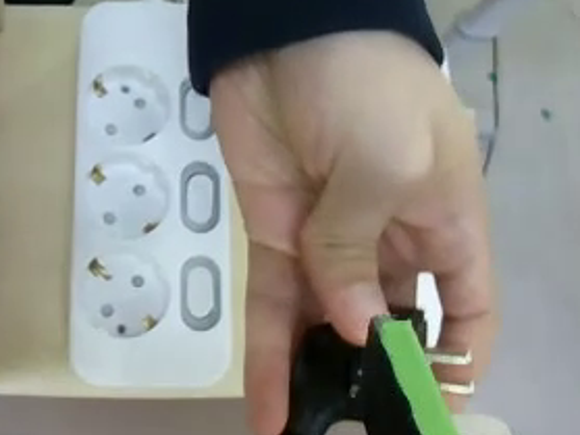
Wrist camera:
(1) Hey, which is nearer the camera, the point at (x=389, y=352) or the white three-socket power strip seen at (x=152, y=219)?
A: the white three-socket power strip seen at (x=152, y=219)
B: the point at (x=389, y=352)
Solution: B
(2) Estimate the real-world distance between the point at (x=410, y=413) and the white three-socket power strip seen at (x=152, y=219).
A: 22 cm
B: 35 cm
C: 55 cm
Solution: A
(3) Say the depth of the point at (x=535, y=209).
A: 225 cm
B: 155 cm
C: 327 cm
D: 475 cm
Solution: B
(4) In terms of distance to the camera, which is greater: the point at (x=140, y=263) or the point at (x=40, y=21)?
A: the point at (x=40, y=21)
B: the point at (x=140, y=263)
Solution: A
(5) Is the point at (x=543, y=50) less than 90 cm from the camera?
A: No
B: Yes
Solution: A
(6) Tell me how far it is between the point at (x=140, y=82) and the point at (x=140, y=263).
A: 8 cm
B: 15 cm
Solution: A
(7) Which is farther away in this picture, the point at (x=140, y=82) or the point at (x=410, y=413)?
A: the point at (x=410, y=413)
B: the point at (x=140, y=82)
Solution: B
